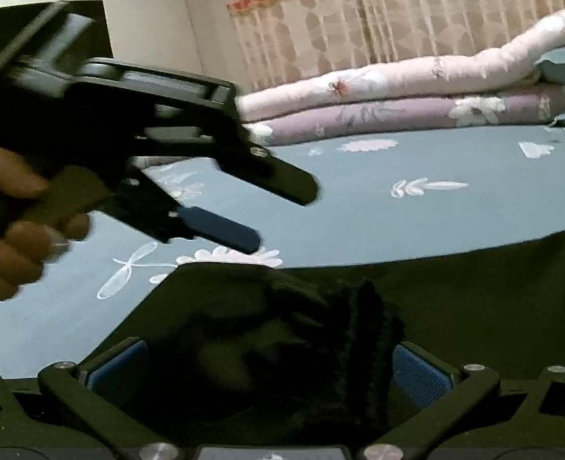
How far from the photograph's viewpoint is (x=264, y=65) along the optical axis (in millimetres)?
2767

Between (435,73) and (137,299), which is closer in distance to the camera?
(137,299)

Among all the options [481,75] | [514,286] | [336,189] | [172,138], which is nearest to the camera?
[172,138]

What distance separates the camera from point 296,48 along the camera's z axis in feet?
8.449

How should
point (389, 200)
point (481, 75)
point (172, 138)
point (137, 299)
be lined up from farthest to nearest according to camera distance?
point (481, 75)
point (389, 200)
point (137, 299)
point (172, 138)

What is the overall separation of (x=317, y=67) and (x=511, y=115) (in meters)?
1.929

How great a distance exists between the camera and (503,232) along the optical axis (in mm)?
324

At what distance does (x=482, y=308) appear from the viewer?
21.7cm

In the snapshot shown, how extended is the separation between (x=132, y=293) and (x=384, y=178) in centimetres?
40.3

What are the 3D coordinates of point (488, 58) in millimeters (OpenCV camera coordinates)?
(561, -476, 862)

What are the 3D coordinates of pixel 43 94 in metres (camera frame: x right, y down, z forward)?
(-0.111, -0.066, 0.146)

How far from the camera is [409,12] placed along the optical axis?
2.070m

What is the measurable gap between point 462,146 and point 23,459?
2.589ft

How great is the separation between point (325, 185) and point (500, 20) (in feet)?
7.002

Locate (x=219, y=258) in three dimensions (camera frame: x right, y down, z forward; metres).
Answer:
(-0.070, 0.031, 0.421)

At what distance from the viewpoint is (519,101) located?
0.848 metres

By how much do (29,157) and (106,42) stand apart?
2.222 m

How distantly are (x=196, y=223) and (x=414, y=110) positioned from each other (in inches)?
36.67

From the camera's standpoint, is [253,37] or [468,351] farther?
[253,37]

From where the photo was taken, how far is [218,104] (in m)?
0.151

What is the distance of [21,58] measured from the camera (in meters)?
0.147

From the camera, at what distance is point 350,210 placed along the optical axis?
0.476m

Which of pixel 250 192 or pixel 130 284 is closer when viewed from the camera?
pixel 130 284
